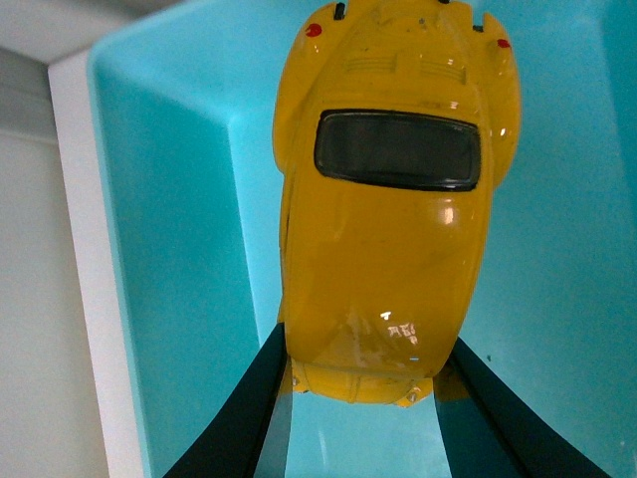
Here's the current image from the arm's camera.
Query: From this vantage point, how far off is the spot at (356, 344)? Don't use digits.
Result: eight centimetres
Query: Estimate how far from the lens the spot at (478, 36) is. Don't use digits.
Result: seven centimetres
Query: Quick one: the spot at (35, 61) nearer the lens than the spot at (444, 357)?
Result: no
